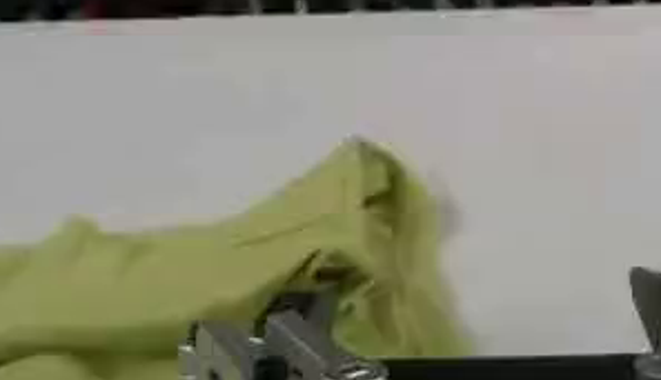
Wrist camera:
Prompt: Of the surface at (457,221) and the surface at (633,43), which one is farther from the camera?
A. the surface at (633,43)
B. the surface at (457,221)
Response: A.

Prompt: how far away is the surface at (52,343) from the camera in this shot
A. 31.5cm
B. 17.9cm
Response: A.

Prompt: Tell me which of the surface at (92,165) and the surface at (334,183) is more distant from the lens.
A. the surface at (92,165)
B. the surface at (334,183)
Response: A.

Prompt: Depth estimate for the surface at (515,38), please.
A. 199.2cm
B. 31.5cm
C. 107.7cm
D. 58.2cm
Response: D.

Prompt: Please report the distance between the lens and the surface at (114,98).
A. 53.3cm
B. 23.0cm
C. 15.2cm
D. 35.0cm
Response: A.

